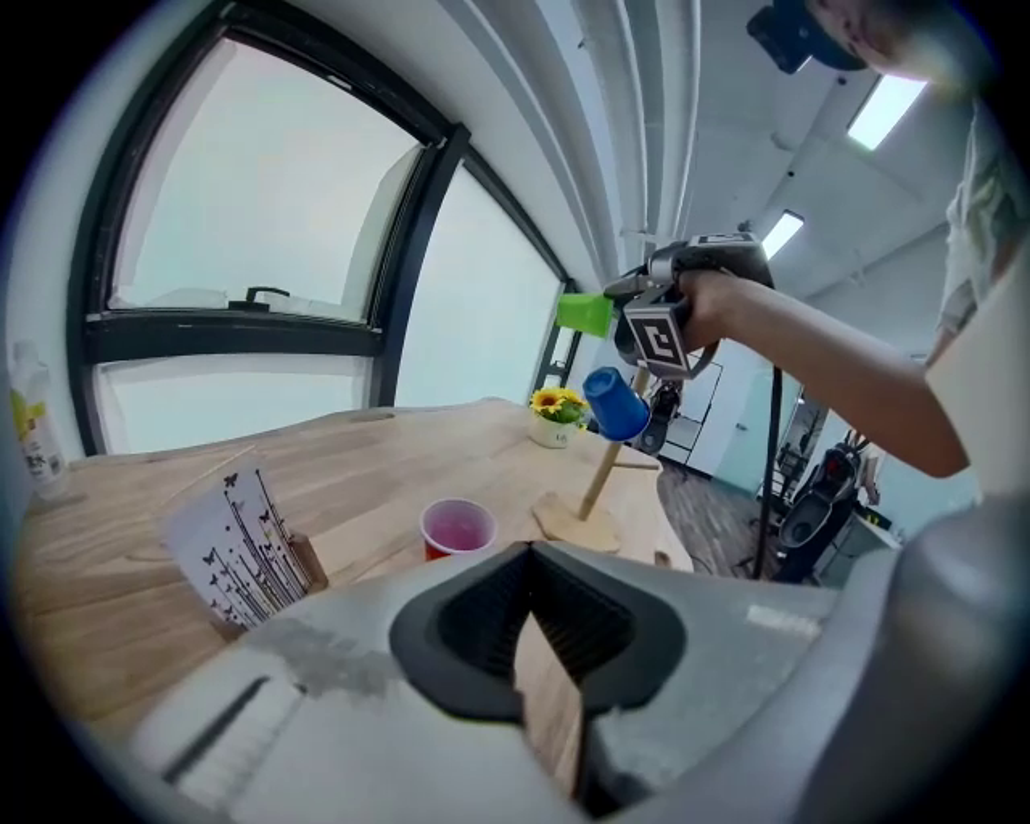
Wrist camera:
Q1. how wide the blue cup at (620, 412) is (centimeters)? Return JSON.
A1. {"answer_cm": 5.2}

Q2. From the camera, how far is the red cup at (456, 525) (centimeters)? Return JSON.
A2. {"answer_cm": 24.6}

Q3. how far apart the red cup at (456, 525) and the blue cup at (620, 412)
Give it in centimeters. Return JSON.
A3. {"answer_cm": 22.4}

